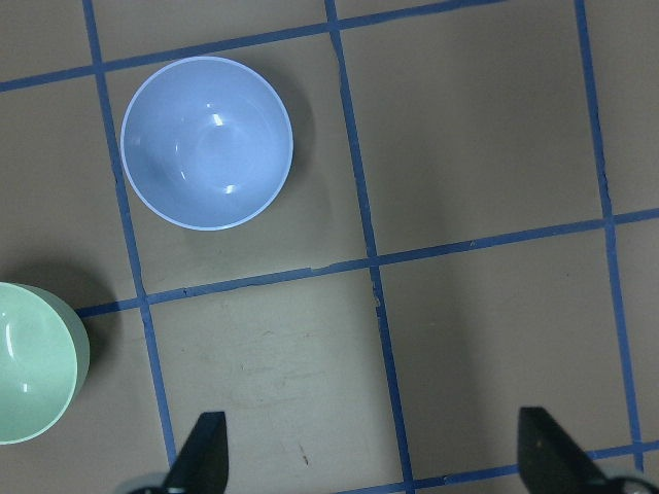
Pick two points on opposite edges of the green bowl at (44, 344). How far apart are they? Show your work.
True size ≈ 12.9 cm
Opposite edges: (44, 290), (44, 430)
Apparent size = 430 - 290 = 140 px
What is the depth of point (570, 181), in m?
0.482
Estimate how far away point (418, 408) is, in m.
0.497
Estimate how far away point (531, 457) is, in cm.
13.5
